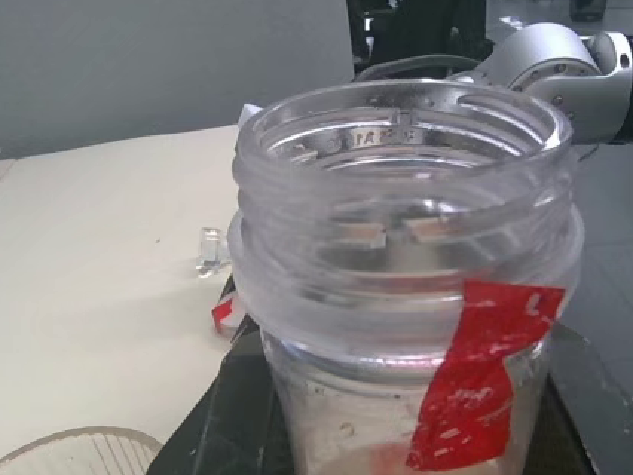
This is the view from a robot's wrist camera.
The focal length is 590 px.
In the real scene, the spot at pixel 471,100 and the spot at pixel 569,404 are separated by 4 cm, point to point.
The real-world distance between the spot at pixel 54,447 and the spot at pixel 315,394 is approximately 14 cm.
From the look of it, the spot at pixel 343,55 is 70 cm from the camera.
Along the viewing axis, the spot at pixel 54,447 lies beyond the spot at pixel 471,100 by 10 cm.
The 3D distance between the spot at pixel 229,401 and the spot at pixel 343,55 comes to 67 cm.
From the look of it, the spot at pixel 309,453 is 6 cm from the camera.
The z-distance from the camera to the spot at pixel 229,401 is 7 cm.
The camera depth at the spot at pixel 315,394 is 6 cm.
